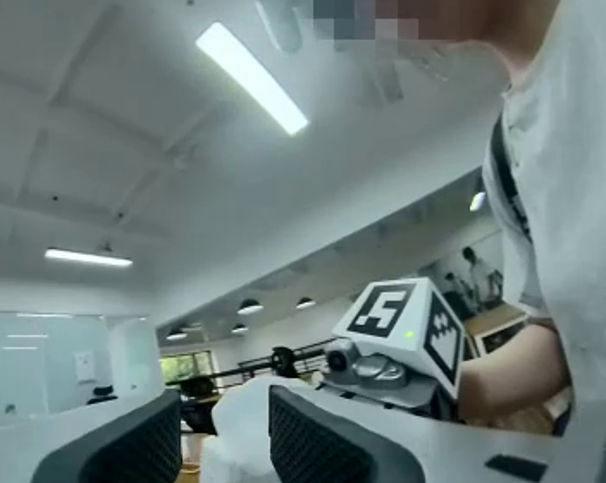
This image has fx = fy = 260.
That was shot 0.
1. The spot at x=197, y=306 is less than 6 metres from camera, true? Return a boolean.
true
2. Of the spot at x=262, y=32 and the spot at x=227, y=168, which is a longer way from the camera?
the spot at x=227, y=168
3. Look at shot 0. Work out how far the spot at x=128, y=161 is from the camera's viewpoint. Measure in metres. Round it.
roughly 2.7 metres
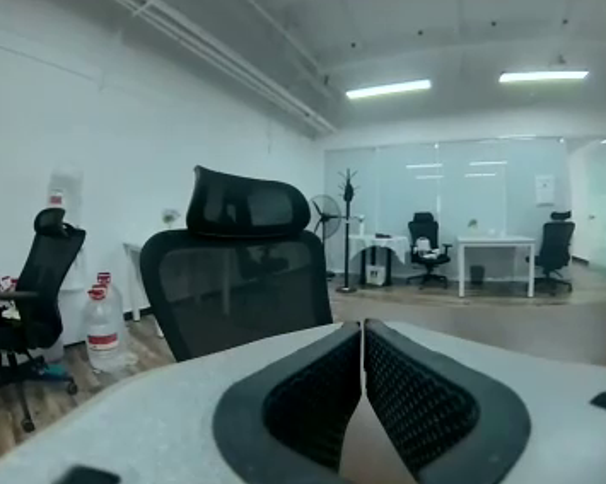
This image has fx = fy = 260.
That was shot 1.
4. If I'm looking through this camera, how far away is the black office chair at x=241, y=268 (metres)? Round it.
roughly 0.6 metres
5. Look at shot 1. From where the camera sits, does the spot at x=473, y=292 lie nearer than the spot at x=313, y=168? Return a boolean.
true
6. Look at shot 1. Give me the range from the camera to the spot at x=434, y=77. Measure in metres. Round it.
roughly 3.4 metres
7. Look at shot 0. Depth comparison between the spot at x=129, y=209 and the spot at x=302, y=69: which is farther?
the spot at x=129, y=209
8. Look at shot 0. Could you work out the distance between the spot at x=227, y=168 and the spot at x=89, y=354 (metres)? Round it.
roughly 3.7 metres
